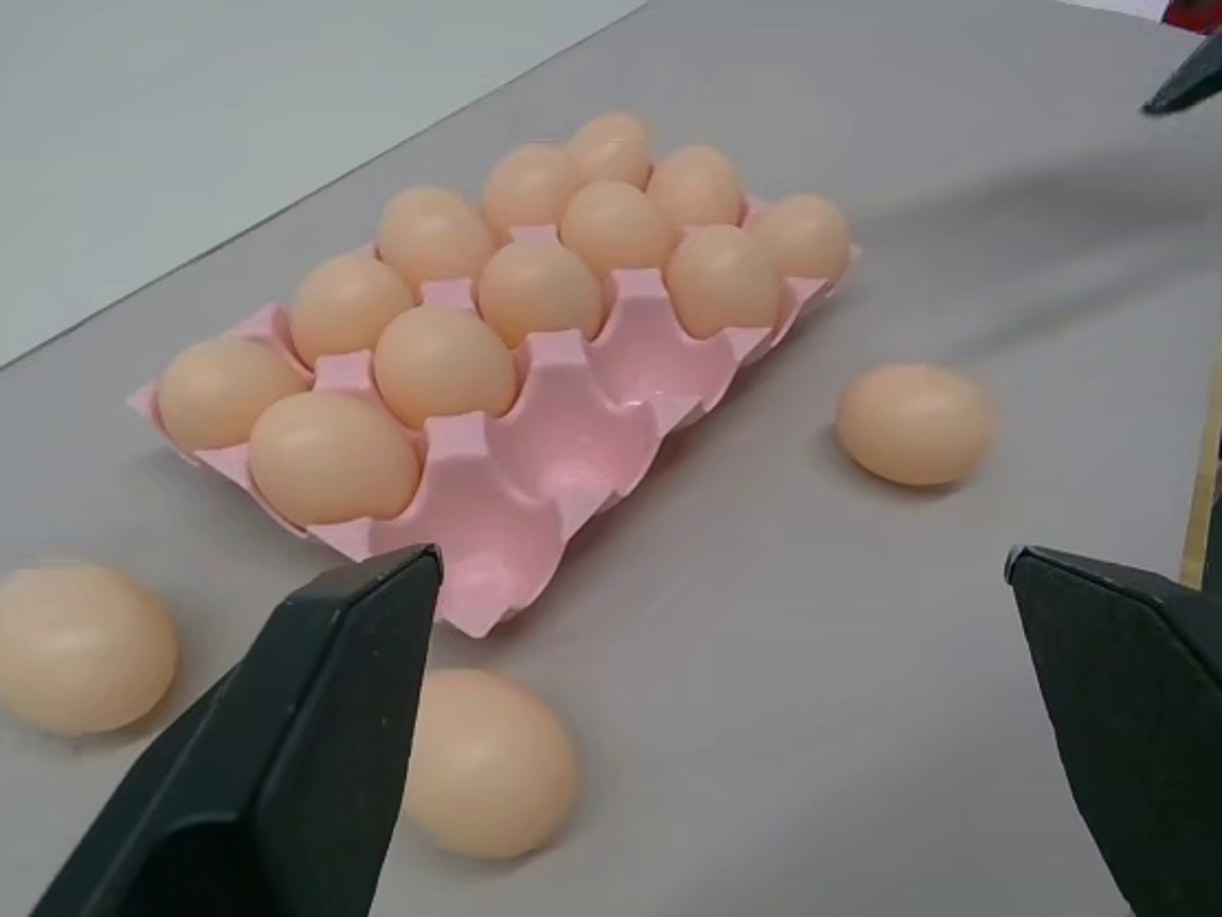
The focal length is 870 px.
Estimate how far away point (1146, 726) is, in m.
0.08
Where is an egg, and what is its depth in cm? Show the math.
Position in the image: (495, 768)
Opposite edges: (481, 858), (509, 683)
Size in pixels = √((509 - 481)² + (858 - 683)²) = 177 px
True size ≈ 3.8 cm
Distance = focal length · true size / size in pixels = 870 · 3.8 / 177 = 18.7 cm
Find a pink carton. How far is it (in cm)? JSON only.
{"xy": [515, 482], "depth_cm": 24.7}
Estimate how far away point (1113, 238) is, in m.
0.39
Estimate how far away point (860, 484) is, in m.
0.28
